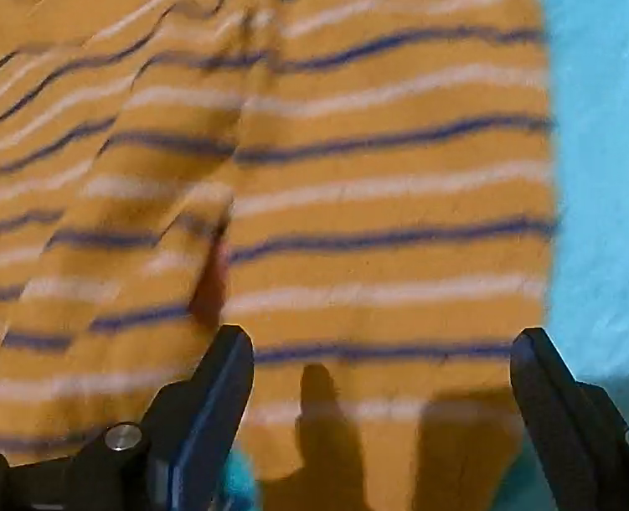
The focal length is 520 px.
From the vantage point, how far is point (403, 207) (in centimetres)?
17.8

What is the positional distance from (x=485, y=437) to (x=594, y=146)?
11.7cm

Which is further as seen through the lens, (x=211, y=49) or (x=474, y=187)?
(x=211, y=49)

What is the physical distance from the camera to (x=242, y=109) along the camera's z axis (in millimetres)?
205

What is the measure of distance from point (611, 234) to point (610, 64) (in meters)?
0.079

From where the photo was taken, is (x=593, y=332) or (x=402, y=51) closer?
(x=593, y=332)

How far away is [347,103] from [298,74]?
1.06 inches

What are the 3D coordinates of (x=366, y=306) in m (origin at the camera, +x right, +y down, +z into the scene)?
(0.017, 0.017, 0.173)

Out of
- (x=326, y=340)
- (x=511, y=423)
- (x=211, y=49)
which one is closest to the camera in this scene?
(x=511, y=423)

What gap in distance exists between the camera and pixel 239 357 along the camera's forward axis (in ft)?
0.356

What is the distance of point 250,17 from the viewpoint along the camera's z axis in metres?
0.214

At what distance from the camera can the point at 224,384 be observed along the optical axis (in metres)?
0.100

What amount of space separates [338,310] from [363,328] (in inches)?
0.41

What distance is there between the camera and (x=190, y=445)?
82 mm

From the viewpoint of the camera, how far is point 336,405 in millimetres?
166

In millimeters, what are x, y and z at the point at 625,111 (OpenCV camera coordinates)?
(124, -56, 174)

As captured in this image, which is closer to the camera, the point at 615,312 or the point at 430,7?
the point at 615,312

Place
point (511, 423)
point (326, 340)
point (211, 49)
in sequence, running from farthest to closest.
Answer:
point (211, 49) → point (326, 340) → point (511, 423)

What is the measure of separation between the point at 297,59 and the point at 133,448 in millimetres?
175

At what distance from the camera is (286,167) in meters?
0.197

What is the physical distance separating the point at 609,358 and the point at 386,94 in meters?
0.130

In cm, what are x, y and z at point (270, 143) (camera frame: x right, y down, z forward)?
(-1.8, -4.4, 20.2)

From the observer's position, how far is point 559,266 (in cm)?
16.7
